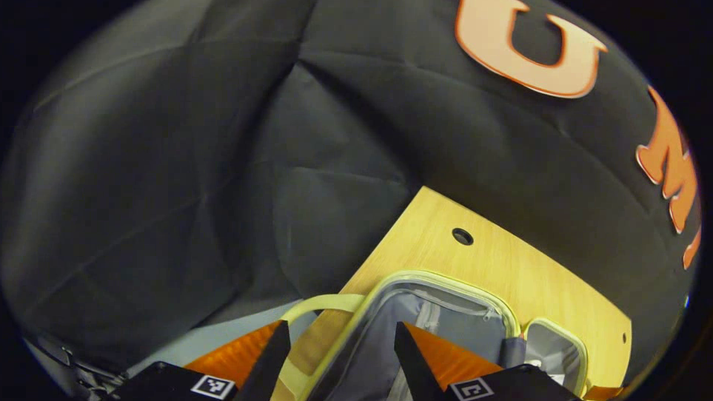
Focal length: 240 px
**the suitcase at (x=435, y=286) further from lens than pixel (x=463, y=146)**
No.

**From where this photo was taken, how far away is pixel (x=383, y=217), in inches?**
Roughly 29.4 inches from the viewpoint.

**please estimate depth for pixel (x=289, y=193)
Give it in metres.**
0.690 metres, roughly.

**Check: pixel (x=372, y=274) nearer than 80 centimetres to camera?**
Yes.

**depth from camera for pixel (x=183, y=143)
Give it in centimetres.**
Close to 41.1 centimetres.

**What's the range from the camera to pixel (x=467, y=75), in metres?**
About 0.401 metres.

